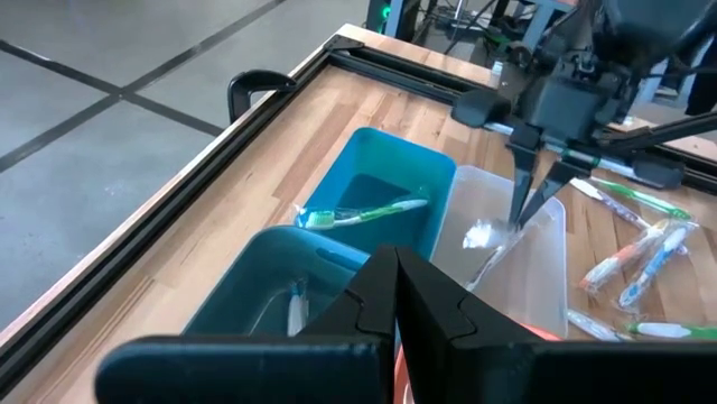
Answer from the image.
[INFO] point (111, 223) distance to camera: 1.32 m
[INFO] greater camera distance (point (682, 161), point (413, 156)): point (682, 161)
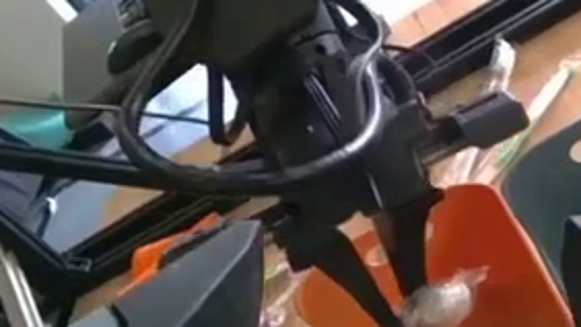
[INFO] point (415, 272) distance to camera: 0.32 m
[INFO] greater camera distance (point (279, 95), point (209, 221)): point (209, 221)
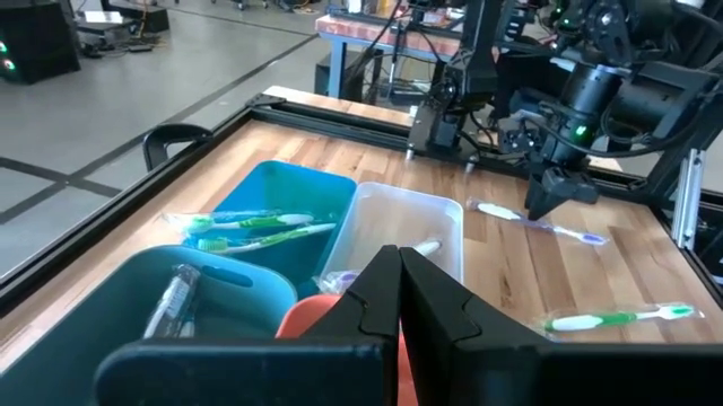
[INFO] point (262, 46) distance to camera: 4.04 m
[INFO] greater camera distance (point (494, 252), point (645, 108)): point (494, 252)
